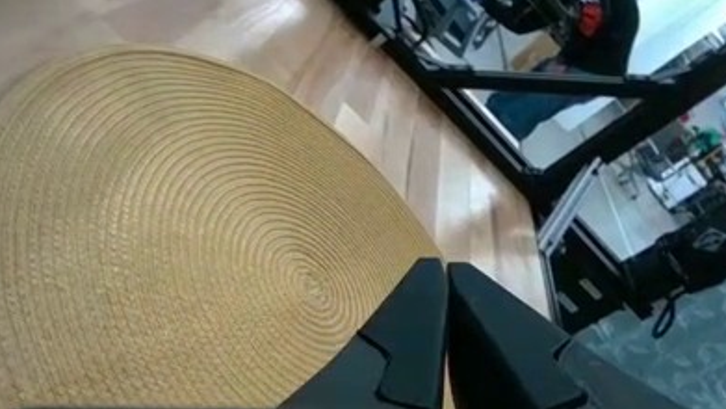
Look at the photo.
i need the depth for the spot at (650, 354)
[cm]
around 252.6 cm

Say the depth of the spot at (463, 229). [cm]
around 60.1 cm

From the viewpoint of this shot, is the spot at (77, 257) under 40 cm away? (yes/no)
yes

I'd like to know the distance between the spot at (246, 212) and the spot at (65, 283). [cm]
around 12.6 cm

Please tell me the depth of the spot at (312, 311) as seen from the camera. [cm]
around 35.6 cm

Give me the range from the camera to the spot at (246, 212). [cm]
around 36.5 cm

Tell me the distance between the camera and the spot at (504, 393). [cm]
around 6.9 cm

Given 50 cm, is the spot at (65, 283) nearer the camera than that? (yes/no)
yes

